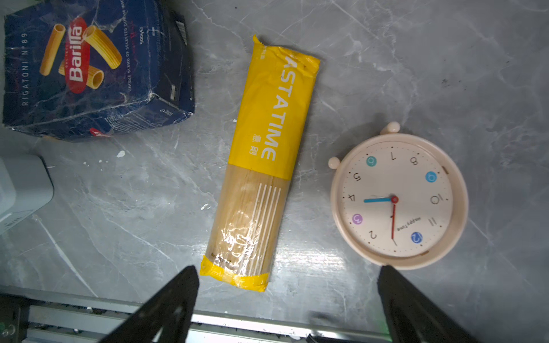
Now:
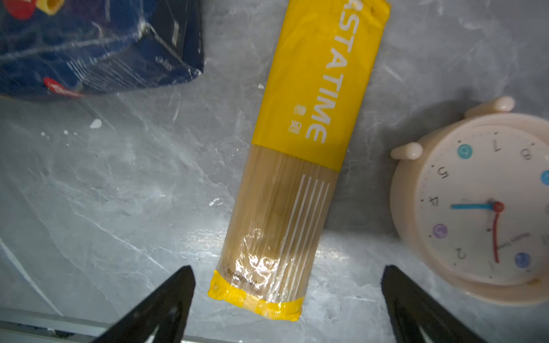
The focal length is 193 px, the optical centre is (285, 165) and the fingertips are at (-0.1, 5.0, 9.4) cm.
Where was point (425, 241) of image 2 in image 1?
[347, 227]
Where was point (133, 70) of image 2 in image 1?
[146, 118]
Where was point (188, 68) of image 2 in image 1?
[183, 112]
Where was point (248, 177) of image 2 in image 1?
[226, 187]
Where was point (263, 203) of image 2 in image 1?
[235, 205]
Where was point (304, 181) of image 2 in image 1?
[261, 188]
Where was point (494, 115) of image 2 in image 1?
[387, 135]
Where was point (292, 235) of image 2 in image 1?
[254, 226]
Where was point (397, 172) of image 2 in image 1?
[333, 178]
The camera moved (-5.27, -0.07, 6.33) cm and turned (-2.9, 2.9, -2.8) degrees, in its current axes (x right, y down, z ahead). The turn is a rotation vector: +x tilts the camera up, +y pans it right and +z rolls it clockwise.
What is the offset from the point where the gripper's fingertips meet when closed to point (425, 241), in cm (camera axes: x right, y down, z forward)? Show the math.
In image 1: (347, 227)
Lens distortion: small
With the camera's turn undone = (347, 227) rotated by (2.9, -2.9, 2.8) degrees = (333, 218)
Shift in x = 333 − 425 = -92 px
Pixels from centre = 333 − 285 = 48 px
Depth = (focal length × move right − pixels from centre × move ahead) ÷ shift = (193 × (-5.27) − 48 × 6.33) ÷ (-92) = (-1017.11 − 303.84) ÷ (-92) = -1320.95 ÷ (-92) = 14.4 cm
Right of the camera ≈ 10.4 cm
Down from the camera ≈ 5.4 cm
From the fingertips = (right, down, depth) − fingertips = (10.4, 5.4, 14.4) − (-0.1, 5.0, 9.4) = (10.5, 0.4, 5.0) cm
Between the fingers? no
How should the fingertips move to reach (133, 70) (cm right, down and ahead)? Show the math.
In image 1: (146, 118)
Lens distortion: small
With the camera's turn undone = (146, 118) rotated by (2.9, -2.9, 2.8) degrees = (131, 98)
Shift in y = 98 − 70 = 28 px
Pixels from centre = 98 − 165 = -67 px
Depth = (focal length × move down − pixels from centre × move ahead) ÷ shift = (193 × (-0.07) − (-67) × 6.33) ÷ 28 = (-13.51 − (-424.11)) ÷ 28 = 410.6 ÷ 28 = 14.7 cm
Right of the camera ≈ -11.7 cm
Down from the camera ≈ -6.8 cm
From the fingertips = (right, down, depth) − fingertips = (-11.7, -6.8, 14.7) − (-0.1, 5.0, 9.4) = (-11.6, -11.8, 5.3) cm
Between the fingers? no
